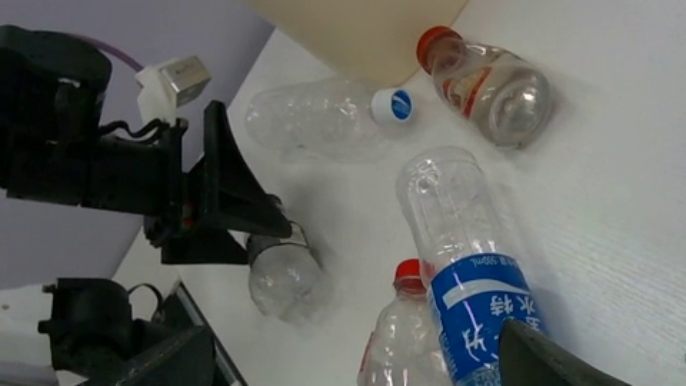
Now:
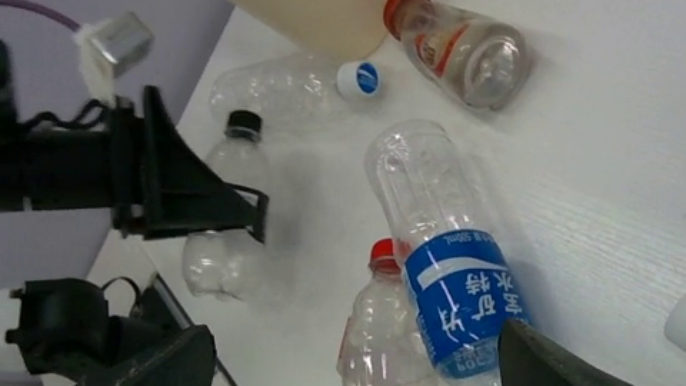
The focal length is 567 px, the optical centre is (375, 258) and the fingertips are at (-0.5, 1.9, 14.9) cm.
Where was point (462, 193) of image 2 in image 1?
[489, 219]
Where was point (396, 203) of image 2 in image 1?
[425, 225]
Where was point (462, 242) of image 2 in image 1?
[488, 265]
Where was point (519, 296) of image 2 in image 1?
[541, 320]
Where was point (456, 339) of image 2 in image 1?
[477, 358]
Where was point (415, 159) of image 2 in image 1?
[445, 184]
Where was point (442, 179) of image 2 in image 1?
[470, 204]
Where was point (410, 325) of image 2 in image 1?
[431, 344]
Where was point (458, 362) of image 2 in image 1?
[476, 382]
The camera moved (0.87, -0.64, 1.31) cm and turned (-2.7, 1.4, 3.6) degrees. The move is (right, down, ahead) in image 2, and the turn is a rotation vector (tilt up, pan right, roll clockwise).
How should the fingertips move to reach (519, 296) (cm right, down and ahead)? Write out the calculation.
Match in image 1: (541, 320)
Lens distortion: small
With the camera's turn undone = (541, 320) rotated by (2.7, -1.4, -3.6) degrees = (528, 283)
Disparity in y = 283 − 296 = -13 px
Pixels from centre = 283 − 258 = 25 px
Depth = (focal length × move down − pixels from centre × move ahead) / disparity = (567 × (-0.64) − 25 × 1.31) / (-13) = (-362.88 − 32.75) / (-13) = -395.63 / (-13) = 30.4 cm
Right of the camera = (x − centre x) × depth / focal length = (519 − 375) × 30.4 / 567 = 7.7 cm
Down from the camera = (y − centre y) × depth / focal length = (296 − 258) × 30.4 / 567 = 2.0 cm
From the fingertips = (right, down, depth) − fingertips = (7.7, 2.0, 30.4) − (-0.5, 1.9, 14.9) = (8.2, 0.1, 15.5) cm
Between the fingers? no
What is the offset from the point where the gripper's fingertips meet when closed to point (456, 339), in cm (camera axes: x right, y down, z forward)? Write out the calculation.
Match in image 1: (477, 358)
Lens distortion: small
With the camera's turn undone = (477, 358) rotated by (2.7, -1.4, -3.6) degrees = (467, 324)
Disparity in y = 324 − 339 = -15 px
Pixels from centre = 324 − 258 = 66 px
Depth = (focal length × move down − pixels from centre × move ahead) / disparity = (567 × (-0.64) − 66 × 1.31) / (-15) = (-362.88 − 86.46) / (-15) = -449.34 / (-15) = 30.0 cm
Right of the camera = (x − centre x) × depth / focal length = (456 − 375) × 30.0 / 567 = 4.3 cm
Down from the camera = (y − centre y) × depth / focal length = (339 − 258) × 30.0 / 567 = 4.3 cm
From the fingertips = (right, down, depth) − fingertips = (4.3, 4.3, 30.0) − (-0.5, 1.9, 14.9) = (4.8, 2.4, 15.1) cm
Between the fingers? no
